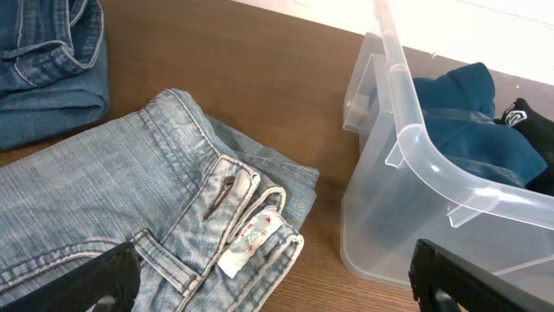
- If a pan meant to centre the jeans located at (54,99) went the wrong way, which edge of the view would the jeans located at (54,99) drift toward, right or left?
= left
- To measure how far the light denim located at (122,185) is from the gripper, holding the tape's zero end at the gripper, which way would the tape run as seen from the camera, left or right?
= left
